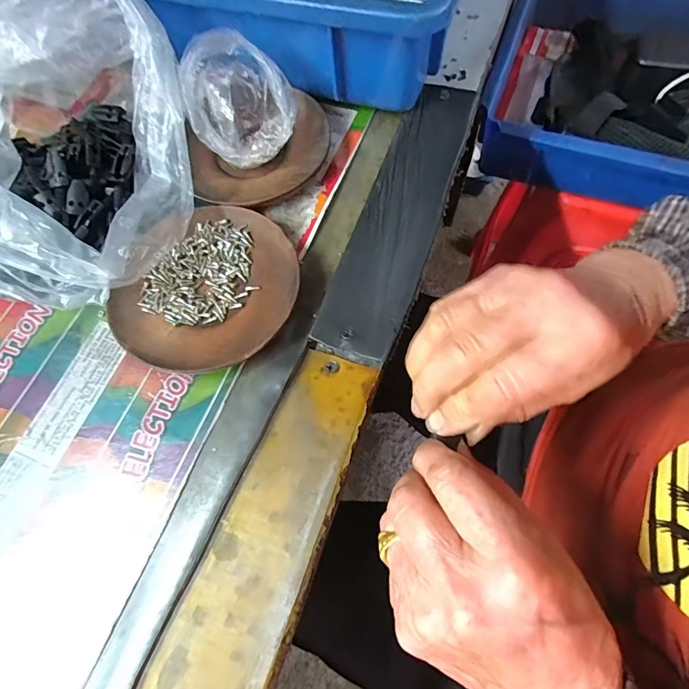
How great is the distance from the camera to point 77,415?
0.253m

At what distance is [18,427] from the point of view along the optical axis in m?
0.253

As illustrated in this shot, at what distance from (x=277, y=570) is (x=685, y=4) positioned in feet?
2.313

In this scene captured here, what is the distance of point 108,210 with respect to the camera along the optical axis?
11.27 inches

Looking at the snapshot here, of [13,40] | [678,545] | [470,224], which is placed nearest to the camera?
[678,545]

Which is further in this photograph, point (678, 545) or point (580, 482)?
point (580, 482)

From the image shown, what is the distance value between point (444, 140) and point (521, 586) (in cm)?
28.6

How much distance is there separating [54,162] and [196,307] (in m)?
0.149

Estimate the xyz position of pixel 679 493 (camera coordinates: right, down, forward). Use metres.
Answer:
(0.167, 0.075, 0.215)

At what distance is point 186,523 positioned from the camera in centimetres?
22.4

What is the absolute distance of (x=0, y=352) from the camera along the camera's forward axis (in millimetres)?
272

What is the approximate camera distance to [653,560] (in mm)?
218

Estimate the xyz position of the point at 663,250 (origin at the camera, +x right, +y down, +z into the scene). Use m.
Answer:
(0.167, -0.049, 0.225)

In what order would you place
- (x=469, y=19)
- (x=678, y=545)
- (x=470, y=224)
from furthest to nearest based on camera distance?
(x=470, y=224), (x=469, y=19), (x=678, y=545)

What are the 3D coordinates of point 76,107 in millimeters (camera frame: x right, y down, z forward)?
(-215, -190, 345)

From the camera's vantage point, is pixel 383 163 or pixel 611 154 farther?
pixel 611 154

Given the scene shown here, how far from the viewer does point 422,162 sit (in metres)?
0.304

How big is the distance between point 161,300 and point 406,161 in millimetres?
190

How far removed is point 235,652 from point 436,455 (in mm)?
135

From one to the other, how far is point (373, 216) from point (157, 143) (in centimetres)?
15.3

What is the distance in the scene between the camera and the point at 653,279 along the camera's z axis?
22.0cm

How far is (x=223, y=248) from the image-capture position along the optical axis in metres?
0.280
